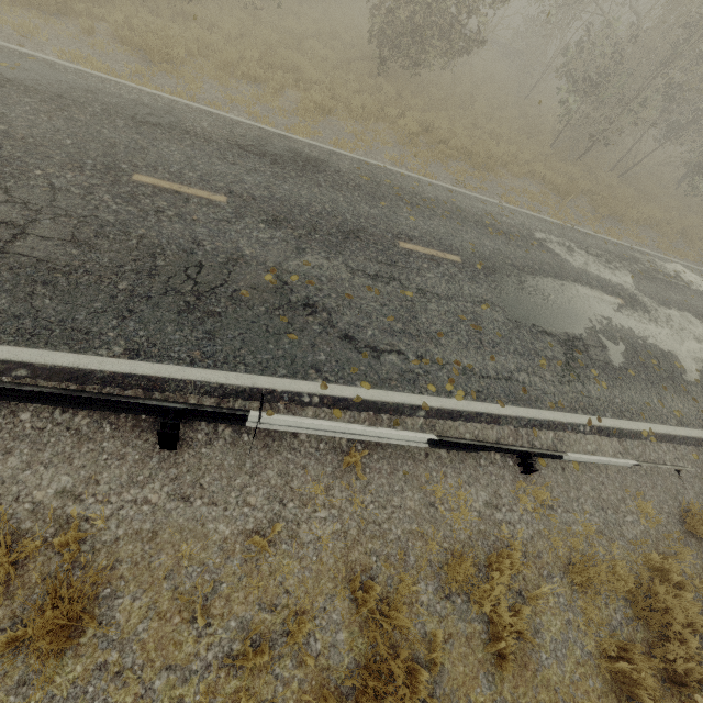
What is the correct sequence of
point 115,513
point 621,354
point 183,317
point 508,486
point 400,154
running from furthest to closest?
point 400,154
point 621,354
point 508,486
point 183,317
point 115,513

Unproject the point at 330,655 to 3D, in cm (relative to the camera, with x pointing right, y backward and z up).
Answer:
(-21, -341, -295)

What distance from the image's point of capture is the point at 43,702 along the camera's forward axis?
8.86ft

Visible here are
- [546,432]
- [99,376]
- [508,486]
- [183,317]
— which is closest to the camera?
[99,376]

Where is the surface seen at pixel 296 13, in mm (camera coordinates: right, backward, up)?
(-2456, -15562, 14955)

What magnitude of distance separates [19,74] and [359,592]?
10.5 meters

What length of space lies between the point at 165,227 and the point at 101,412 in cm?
308

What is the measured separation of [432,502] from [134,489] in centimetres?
352

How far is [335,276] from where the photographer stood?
620 cm

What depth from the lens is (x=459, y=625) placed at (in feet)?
12.9

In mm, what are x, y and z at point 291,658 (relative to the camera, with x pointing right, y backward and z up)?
(-564, -3311, -2892)

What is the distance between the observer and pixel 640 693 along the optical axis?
389 cm

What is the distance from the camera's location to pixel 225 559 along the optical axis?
11.7ft

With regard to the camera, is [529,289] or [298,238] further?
[529,289]

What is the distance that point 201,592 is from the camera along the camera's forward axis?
10.9ft

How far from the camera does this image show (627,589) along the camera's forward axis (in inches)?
184

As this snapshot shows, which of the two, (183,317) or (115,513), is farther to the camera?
(183,317)

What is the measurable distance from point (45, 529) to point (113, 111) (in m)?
7.60

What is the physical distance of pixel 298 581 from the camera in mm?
3672

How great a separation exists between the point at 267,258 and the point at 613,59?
15.8 metres

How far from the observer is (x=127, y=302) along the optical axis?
4.65m

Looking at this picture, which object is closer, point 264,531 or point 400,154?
point 264,531

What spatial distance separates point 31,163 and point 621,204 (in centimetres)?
1763
